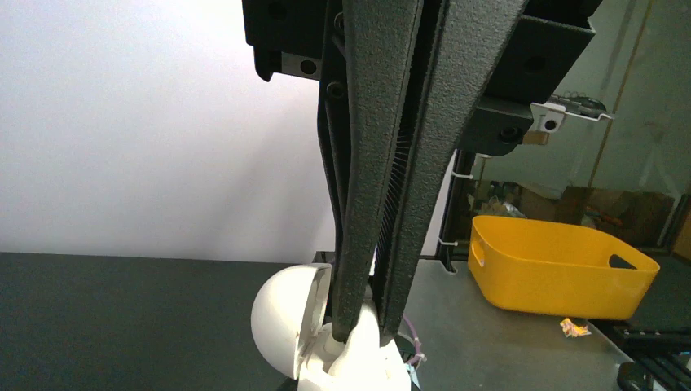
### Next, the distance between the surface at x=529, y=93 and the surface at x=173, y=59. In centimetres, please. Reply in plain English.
The segment joining the surface at x=529, y=93 and the surface at x=173, y=59 has a length of 68.8 cm.

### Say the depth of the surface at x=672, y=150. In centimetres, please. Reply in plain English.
Measured from the camera, the surface at x=672, y=150 is 276.5 cm away.

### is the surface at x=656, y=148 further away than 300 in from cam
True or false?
False

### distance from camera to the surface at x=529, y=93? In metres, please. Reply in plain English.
The camera sees the surface at x=529, y=93 at a depth of 0.114 m.

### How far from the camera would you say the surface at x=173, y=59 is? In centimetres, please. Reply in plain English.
The surface at x=173, y=59 sits 64.5 cm from the camera.

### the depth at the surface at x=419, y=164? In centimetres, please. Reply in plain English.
The z-distance from the camera to the surface at x=419, y=164 is 7.0 cm.

